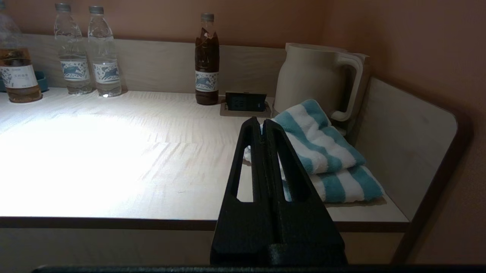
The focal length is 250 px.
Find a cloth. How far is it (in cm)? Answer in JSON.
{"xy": [322, 151], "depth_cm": 37.3}
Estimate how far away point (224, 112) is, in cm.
64.4
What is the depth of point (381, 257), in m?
0.357
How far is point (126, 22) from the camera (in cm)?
68.6
